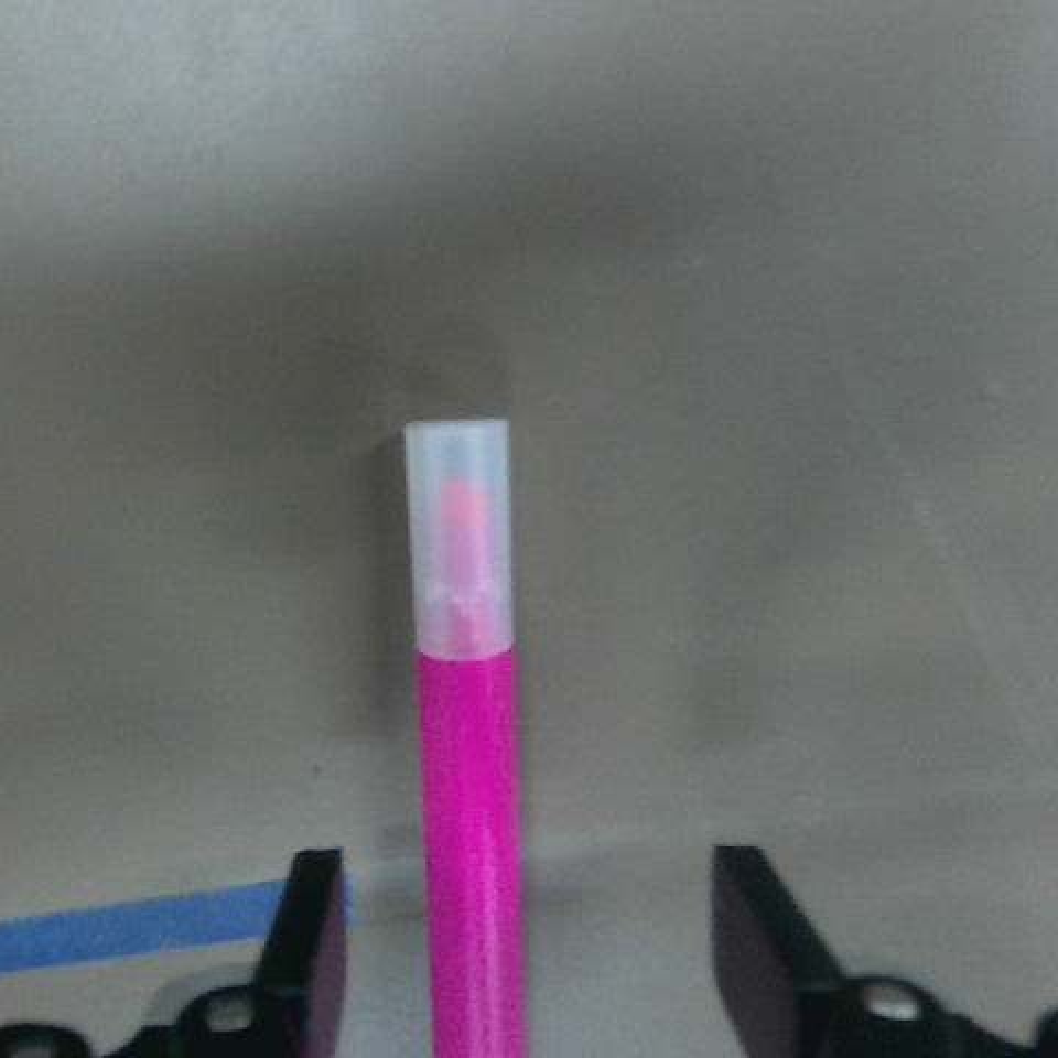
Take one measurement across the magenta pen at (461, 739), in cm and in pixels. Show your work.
Real span ≈ 1.6 cm
Edges: (421, 740), (514, 738)
Span in the image = √((514 − 421)² + (740 − 738)²) = 93 px
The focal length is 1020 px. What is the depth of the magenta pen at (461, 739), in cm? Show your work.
Depth = focal length × real span ÷ span in the image = 1020 × 1.6 ÷ 93 = 17.5 cm
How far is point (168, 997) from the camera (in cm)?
19.6
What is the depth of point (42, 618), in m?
0.183
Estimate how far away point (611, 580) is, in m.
0.178
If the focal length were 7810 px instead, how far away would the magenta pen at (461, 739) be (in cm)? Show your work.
Depth = focal length × real span ÷ span in the image = 7810 × 1.6 ÷ 93 = 134.4 cm
